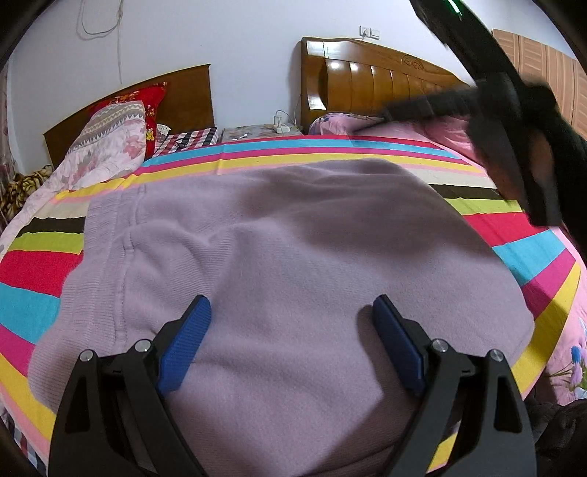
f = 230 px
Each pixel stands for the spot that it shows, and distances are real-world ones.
How far apart, point to point, are point <248, 184> and point <451, 288>? Round it. Reply in plain English. I get 17 cm.
Tell me the distance between the camera and point <147, 85>. Round it. Reply in plain English. Roughly 95 cm.
What is the direct line distance between point <358, 187> and point <128, 290>? Round it. Reply in plain English. 18 cm
